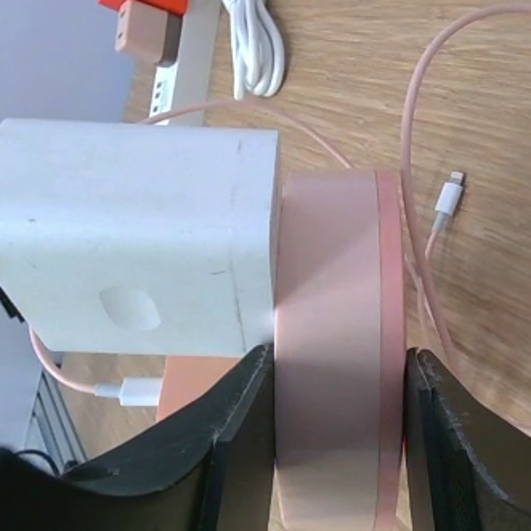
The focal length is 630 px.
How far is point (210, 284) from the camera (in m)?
0.124
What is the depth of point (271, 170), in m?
0.125
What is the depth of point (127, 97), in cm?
76.7
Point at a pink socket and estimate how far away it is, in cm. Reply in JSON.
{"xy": [339, 252], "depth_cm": 13.3}
